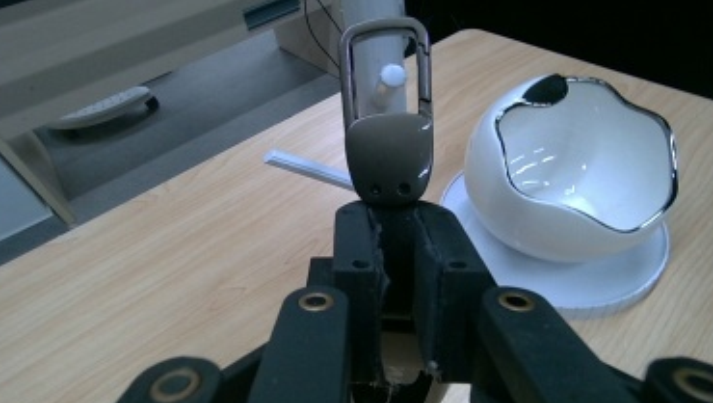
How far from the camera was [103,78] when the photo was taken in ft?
3.930

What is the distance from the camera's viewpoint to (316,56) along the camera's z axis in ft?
5.984

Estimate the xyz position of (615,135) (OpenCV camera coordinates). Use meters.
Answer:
(0.191, -0.048, 0.311)

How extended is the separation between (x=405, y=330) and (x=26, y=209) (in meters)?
1.485

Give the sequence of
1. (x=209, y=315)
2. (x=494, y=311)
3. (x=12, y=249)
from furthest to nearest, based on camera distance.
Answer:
(x=12, y=249) → (x=209, y=315) → (x=494, y=311)

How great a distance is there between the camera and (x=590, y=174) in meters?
0.331

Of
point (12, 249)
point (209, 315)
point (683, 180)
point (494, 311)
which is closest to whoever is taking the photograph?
point (494, 311)

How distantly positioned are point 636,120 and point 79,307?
1.491 ft

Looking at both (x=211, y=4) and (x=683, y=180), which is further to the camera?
(x=211, y=4)

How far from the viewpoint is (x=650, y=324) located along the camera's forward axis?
0.904ft

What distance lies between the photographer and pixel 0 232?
120.2cm

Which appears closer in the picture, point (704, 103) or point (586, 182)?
point (586, 182)

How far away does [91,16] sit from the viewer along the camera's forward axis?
1.108 m

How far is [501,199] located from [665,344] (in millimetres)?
141

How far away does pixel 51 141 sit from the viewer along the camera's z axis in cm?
167.3

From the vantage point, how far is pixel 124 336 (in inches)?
12.44

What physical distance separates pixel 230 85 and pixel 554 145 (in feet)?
5.617

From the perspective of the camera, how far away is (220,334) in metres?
0.308

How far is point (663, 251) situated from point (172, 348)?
0.363 meters

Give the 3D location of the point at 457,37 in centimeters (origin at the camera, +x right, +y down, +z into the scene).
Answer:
(14.5, -23.6, 61.0)

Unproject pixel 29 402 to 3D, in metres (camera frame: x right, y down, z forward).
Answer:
(-0.232, 0.142, 0.286)

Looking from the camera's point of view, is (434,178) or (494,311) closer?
(494,311)
